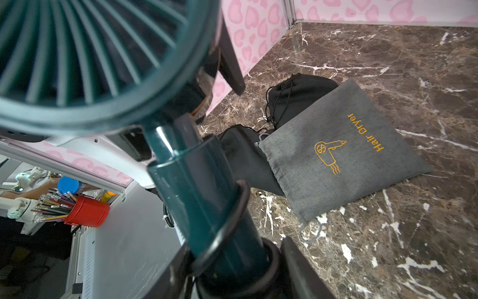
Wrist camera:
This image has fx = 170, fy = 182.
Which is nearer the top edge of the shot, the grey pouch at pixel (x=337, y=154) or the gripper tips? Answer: The grey pouch at pixel (x=337, y=154) is nearer the top of the shot than the gripper tips.
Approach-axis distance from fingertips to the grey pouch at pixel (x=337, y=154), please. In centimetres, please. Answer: 24.9 centimetres ahead.
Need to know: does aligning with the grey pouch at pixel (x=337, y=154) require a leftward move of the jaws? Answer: No
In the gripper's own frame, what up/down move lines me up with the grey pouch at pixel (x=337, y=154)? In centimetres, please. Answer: Go 7.5 centimetres down.
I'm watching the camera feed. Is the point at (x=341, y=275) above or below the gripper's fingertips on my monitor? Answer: In the photo, the point at (x=341, y=275) is below the gripper's fingertips.
